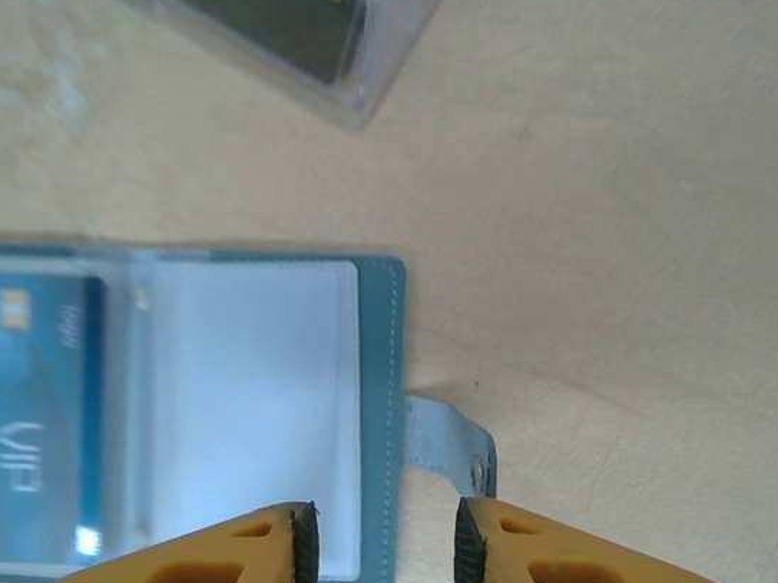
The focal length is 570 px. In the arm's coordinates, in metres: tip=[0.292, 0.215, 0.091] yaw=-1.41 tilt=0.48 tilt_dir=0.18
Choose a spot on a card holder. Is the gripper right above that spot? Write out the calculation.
Card holder: at (235, 387)
Where the gripper would land: (392, 440)
Offset right in the picture ≈ -0.046 m
Offset up in the picture ≈ 0.016 m
Picture right, in the arm's axes = (cos(yaw), sin(yaw)) = (cos(-1.41), sin(-1.41)) = (0.160, -0.987)
Picture up, in the arm's axes = (-sin(yaw), cos(yaw)) = (0.987, 0.160)
Move = offset right × picture right + offset up × picture up = -0.046 × (0.160, -0.987) + 0.016 × (0.987, 0.160) = (0.008, 0.048) m
Goal = tip + move = (0.292, 0.215) + (0.008, 0.048) = (0.300, 0.263) m
Distance to move = √(0.008² + 0.048²) = 0.049 m
Lined up (within 0.02 m)? 0.049 ≥ 0.02, so no
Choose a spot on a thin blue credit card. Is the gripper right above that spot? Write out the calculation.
Thin blue credit card: at (16, 340)
Where the gripper would land: (392, 440)
Offset right in the picture ≈ -0.111 m
Offset up in the picture ≈ 0.030 m
Picture right, in the arm's axes = (cos(yaw), sin(yaw)) = (cos(-1.41), sin(-1.41)) = (0.160, -0.987)
Picture up, in the arm's axes = (-sin(yaw), cos(yaw)) = (0.987, 0.160)
Move = offset right × picture right + offset up × picture up = -0.111 × (0.160, -0.987) + 0.030 × (0.987, 0.160) = (0.012, 0.114) m
Goal = tip + move = (0.292, 0.215) + (0.012, 0.114) = (0.304, 0.329) m
Distance to move = √(0.012² + 0.114²) = 0.115 m
Lined up (within 0.02 m)? 0.115 ≥ 0.02, so no
